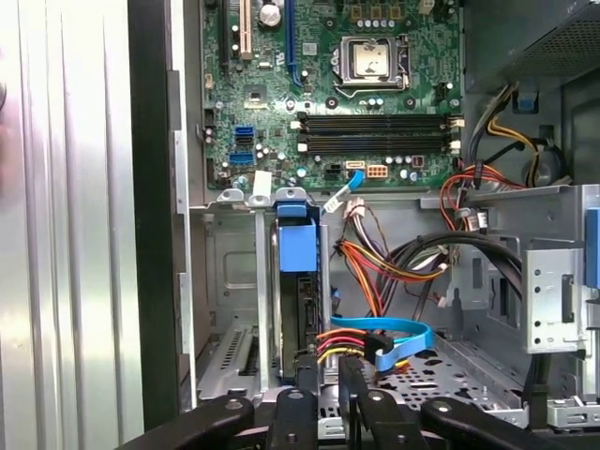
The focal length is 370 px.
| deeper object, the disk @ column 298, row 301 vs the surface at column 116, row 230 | surface at column 116, row 230 |
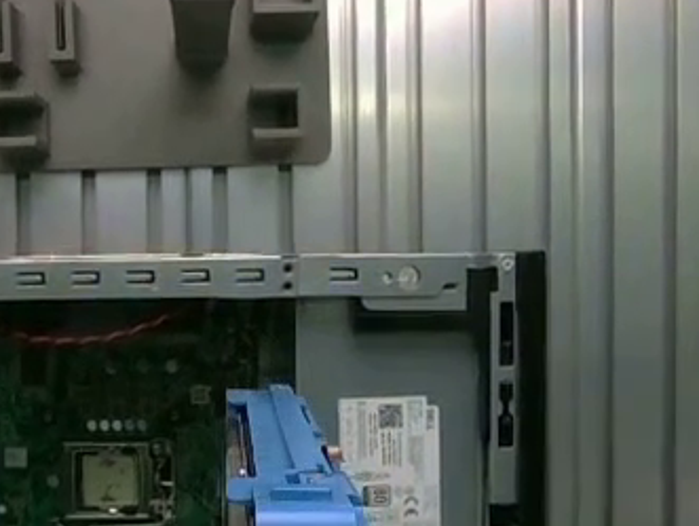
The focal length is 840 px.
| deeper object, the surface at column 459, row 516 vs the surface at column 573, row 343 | surface at column 573, row 343 |
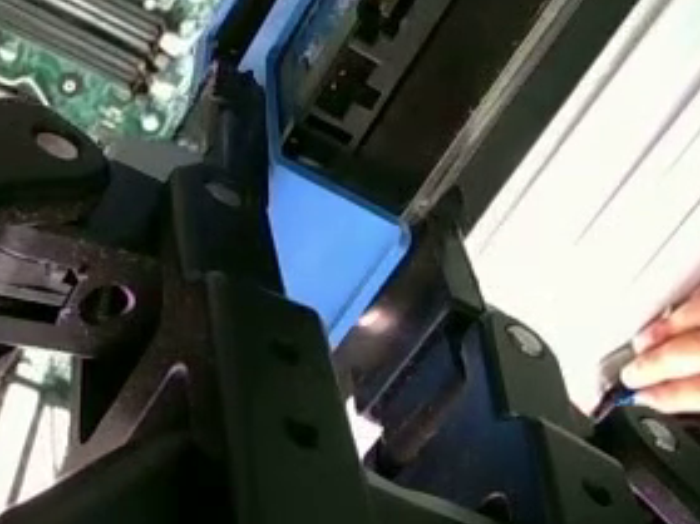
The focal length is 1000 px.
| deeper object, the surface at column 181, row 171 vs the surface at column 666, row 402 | surface at column 666, row 402 |
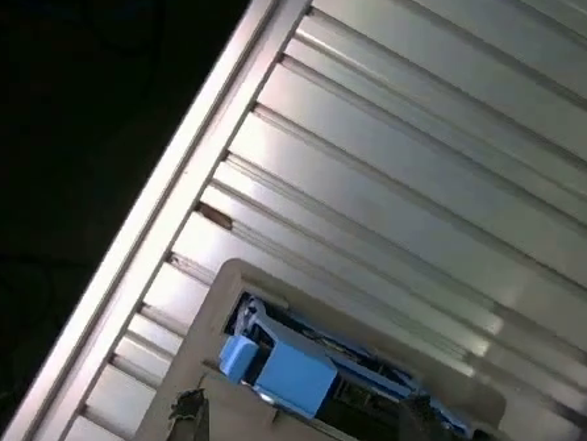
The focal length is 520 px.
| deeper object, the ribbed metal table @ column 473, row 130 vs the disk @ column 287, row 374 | ribbed metal table |
